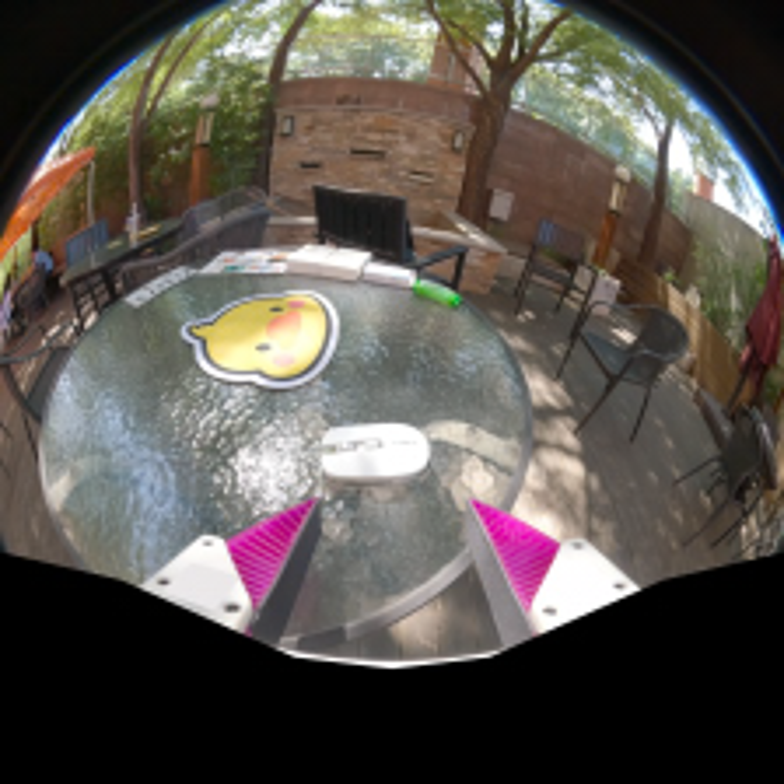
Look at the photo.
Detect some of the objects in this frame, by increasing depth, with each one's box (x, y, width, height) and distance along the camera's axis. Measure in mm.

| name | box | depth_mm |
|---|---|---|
| white computer mouse | [322, 424, 108, 59] | 262 |
| yellow duck mouse pad | [182, 290, 158, 98] | 387 |
| green bottle | [413, 280, 49, 28] | 556 |
| black metal chair | [119, 203, 151, 91] | 803 |
| black metal chair | [315, 186, 154, 104] | 969 |
| white box | [588, 276, 32, 39] | 2771 |
| white box | [490, 189, 24, 31] | 3617 |
| black metal chair | [514, 220, 81, 95] | 3618 |

